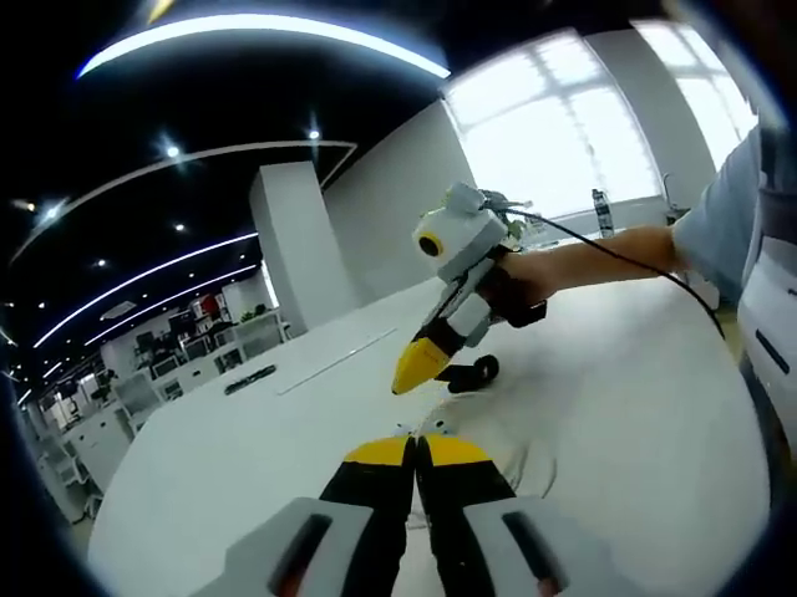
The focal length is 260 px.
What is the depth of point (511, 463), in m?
0.13
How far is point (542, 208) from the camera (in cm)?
191.4
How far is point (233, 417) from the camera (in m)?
0.34
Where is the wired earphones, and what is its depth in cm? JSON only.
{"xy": [521, 458], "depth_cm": 13.3}
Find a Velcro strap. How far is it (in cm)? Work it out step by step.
Pixel: (473, 371)
Endpoints: (447, 382), (498, 368)
Size in the image = √((498 − 447)² + (382 − 368)²) = 53 px
Real size ≈ 5.2 cm
Distance from the camera = focal length × real size / size in the image = 260 × 5.2 / 53 = 25.5 cm
